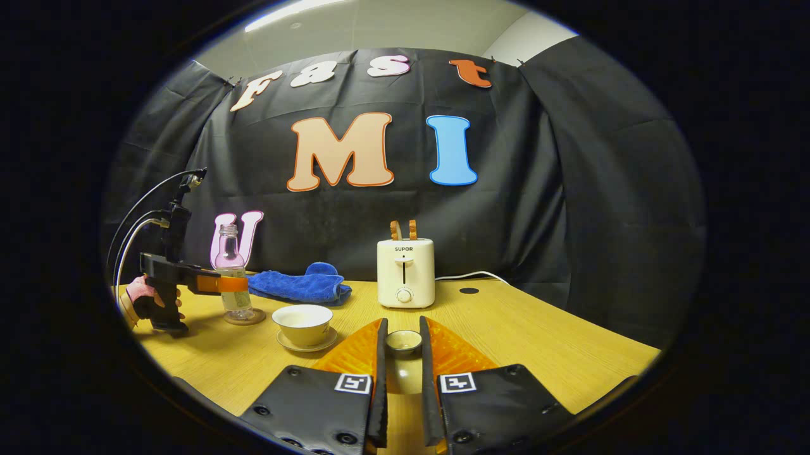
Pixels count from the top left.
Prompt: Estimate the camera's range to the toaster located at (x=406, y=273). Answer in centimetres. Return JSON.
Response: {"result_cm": 42}

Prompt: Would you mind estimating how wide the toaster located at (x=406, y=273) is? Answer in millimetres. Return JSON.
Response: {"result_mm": 124}

